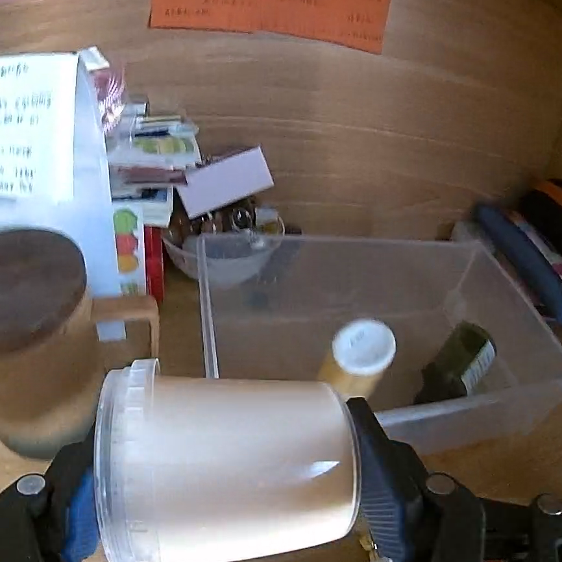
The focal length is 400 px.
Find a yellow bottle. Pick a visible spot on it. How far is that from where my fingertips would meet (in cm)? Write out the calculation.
Where the fingertips would meet: at (236, 420), depth ≈ 13.1 cm
Yellow bottle: at (358, 355), depth ≈ 17.1 cm
Forward = object depth - fingertip depth = 17.1 - 13.1 = 4.0 cm
Right of the fingertips ≈ 5.4 cm
Down from the fingertips ≈ -1.7 cm
Distance = sqrt(forward^2 + right^2 + down^2) = sqrt(4.0^2 + 5.4^2 + (-1.7)^2) = 6.9 cm
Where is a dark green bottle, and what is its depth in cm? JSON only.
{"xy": [459, 362], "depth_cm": 24.7}
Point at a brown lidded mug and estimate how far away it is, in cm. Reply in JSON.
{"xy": [24, 338], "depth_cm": 15.4}
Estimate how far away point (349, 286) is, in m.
0.317
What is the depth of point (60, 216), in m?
0.214
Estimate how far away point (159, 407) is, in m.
0.096
